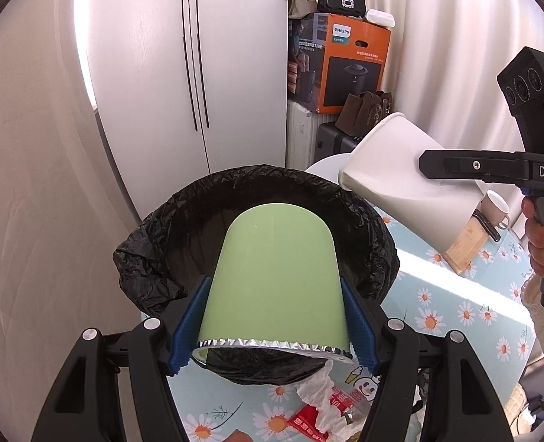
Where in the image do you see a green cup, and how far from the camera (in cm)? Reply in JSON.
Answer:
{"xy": [273, 280], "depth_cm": 8.8}

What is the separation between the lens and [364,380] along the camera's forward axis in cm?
25.5

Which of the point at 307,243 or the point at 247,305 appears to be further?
the point at 307,243

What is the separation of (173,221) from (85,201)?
58.5 cm

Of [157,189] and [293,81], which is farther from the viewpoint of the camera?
[157,189]

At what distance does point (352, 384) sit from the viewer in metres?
0.25

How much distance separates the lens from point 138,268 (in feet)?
0.57

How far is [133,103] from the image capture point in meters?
0.83

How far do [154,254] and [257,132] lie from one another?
1.19 meters

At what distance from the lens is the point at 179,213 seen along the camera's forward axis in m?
0.26

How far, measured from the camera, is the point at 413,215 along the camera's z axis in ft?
0.41

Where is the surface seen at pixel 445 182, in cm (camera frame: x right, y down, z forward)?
(11.1, -2.4, 11.5)

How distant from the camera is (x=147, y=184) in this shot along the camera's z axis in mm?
1145

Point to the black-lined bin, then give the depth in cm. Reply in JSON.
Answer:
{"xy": [151, 247], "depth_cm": 19.2}

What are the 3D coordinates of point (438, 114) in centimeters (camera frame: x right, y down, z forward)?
(78.2, -49.8, 77.5)

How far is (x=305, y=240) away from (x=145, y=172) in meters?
1.25

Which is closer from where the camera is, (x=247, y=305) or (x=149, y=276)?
(x=247, y=305)

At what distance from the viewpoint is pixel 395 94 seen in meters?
0.96
